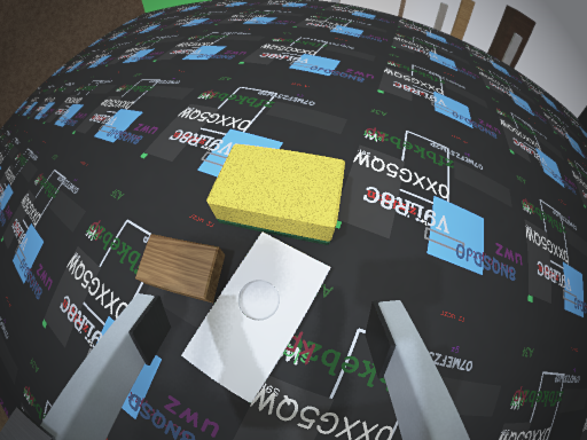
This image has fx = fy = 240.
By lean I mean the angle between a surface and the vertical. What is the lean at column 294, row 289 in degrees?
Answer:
Roughly 90 degrees.
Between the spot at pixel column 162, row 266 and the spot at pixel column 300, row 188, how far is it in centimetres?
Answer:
Roughly 10.7 cm.
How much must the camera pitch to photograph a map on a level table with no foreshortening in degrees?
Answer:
Roughly 28 degrees.
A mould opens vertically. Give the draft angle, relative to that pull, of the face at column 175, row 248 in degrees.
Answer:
Roughly 90 degrees.
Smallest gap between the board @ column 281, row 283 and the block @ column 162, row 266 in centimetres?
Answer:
Roughly 0.4 cm.
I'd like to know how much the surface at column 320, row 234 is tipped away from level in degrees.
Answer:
Roughly 89 degrees.
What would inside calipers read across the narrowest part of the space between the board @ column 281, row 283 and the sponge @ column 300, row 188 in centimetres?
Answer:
Roughly 0.3 cm.
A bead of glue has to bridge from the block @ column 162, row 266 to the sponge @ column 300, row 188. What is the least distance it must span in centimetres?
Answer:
Roughly 2.4 cm.
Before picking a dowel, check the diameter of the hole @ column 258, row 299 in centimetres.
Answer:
Roughly 2.6 cm.
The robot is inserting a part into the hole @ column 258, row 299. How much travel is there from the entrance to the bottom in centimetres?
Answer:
Roughly 0.5 cm.
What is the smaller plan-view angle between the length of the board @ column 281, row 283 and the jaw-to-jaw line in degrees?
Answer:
Roughly 61 degrees.
